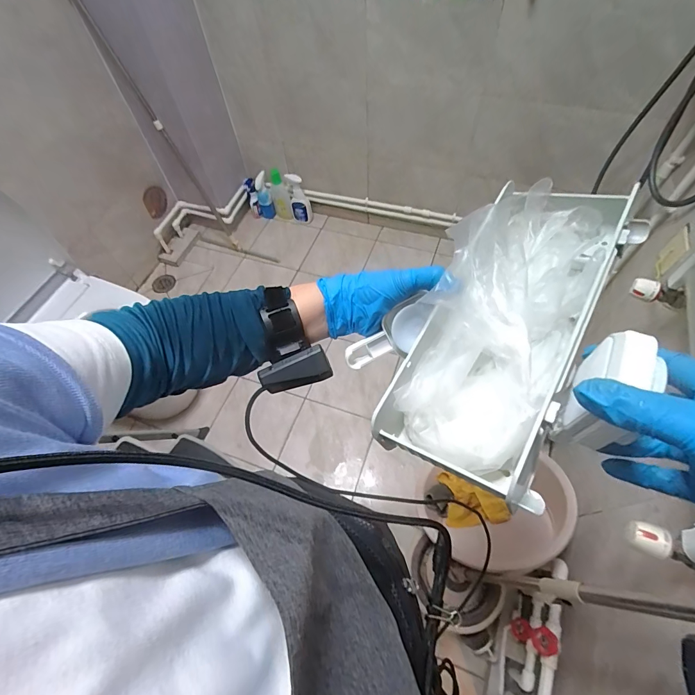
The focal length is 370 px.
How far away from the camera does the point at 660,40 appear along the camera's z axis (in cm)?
105.1

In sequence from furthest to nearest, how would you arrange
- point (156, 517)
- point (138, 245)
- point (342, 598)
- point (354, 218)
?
point (354, 218) > point (138, 245) > point (342, 598) > point (156, 517)

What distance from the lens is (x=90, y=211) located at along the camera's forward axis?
1.528 meters

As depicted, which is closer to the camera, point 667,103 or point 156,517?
point 156,517

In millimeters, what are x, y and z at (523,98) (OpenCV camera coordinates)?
(645, -913, 1372)

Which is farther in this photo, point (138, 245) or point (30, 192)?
point (138, 245)

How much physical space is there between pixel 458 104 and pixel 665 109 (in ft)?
2.330

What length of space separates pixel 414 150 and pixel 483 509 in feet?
5.124

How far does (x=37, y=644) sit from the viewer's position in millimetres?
128

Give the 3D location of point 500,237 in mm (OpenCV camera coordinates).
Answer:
(150, -108, 368)

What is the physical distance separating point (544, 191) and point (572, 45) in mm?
1200

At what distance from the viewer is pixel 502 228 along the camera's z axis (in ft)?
1.247

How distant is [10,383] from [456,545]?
1.069 metres

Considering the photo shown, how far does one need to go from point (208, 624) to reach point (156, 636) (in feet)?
0.116

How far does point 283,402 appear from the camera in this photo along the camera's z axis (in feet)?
5.030

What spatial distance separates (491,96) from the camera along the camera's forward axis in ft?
4.686

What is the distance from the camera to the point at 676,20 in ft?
3.277

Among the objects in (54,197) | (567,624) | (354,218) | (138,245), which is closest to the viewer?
(567,624)

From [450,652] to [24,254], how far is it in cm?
175.0

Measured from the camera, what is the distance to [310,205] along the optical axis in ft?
7.155

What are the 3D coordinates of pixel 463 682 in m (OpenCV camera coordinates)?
(0.317, 0.914, 1.021)

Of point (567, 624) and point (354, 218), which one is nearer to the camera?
point (567, 624)

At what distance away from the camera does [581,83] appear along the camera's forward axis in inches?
48.50
